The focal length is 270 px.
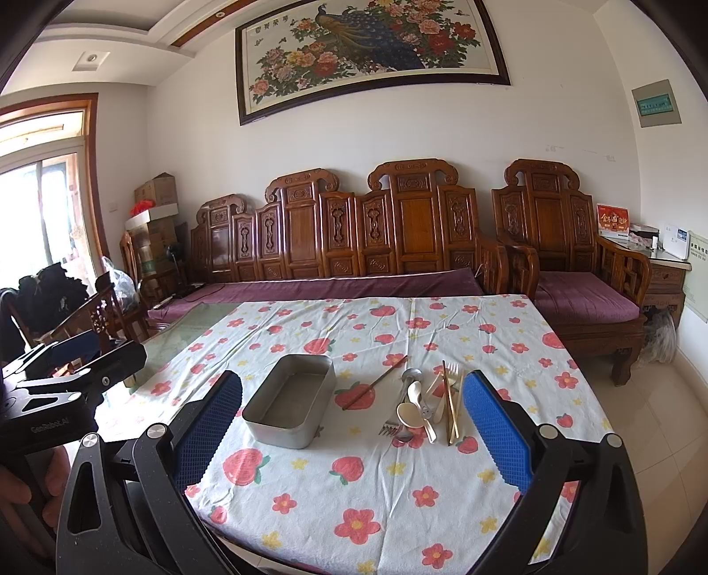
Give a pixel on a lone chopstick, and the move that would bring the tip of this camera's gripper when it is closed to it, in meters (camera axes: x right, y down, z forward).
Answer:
(373,384), offset (0.042, 0.137, 0.405)

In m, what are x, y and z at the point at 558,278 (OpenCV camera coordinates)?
(1.056, -0.101, 1.102)

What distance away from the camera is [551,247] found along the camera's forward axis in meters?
1.233

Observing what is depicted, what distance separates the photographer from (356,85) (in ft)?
4.217

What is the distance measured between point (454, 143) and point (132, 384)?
1.827 metres

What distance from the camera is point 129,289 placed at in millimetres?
1534

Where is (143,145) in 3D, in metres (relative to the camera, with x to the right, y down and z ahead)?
(-2.061, -1.513, 1.768)

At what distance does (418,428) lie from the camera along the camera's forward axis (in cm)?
40.8

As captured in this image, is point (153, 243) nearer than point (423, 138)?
No

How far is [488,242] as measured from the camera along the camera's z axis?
1.075 meters

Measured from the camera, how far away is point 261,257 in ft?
5.813

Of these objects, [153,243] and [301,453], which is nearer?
[301,453]

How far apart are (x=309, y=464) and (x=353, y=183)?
153.0cm

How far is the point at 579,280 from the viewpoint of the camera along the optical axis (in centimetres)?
105.2

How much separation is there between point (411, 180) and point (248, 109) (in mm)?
1264

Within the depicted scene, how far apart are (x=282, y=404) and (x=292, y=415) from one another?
0.128 ft

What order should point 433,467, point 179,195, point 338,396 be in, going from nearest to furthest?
point 433,467 → point 338,396 → point 179,195

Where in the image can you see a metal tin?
(290,405)

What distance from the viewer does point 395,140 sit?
4.568 ft

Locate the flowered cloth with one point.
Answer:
(354, 487)
